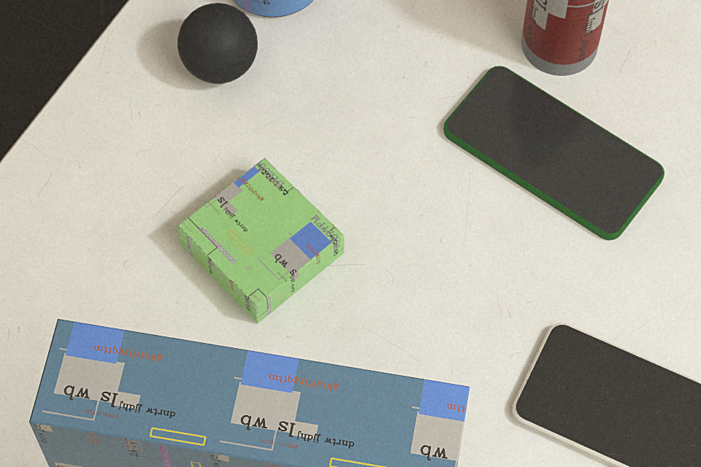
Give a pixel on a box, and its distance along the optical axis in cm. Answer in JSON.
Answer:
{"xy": [261, 239], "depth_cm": 118.5}

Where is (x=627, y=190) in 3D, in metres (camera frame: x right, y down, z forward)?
(0.191, -0.030, 1.225)

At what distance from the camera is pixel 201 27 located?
123.0 centimetres

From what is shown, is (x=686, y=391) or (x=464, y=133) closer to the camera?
(x=686, y=391)

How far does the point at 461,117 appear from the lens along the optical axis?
125.1cm

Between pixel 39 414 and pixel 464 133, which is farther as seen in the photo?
pixel 464 133

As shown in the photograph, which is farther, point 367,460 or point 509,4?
point 509,4

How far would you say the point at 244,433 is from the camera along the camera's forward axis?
0.821 m

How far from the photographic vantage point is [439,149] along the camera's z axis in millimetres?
1249

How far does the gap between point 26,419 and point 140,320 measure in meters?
0.100

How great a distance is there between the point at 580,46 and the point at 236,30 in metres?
0.241

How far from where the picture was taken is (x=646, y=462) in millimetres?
1135

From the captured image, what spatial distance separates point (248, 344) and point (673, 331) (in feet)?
0.929

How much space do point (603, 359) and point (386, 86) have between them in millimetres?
257

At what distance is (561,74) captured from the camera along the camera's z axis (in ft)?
4.183

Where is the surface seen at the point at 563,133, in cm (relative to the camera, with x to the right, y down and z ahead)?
(14.9, -7.0, 124.5)

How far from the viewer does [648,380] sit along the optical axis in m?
1.161

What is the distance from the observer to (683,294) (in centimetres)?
119.8
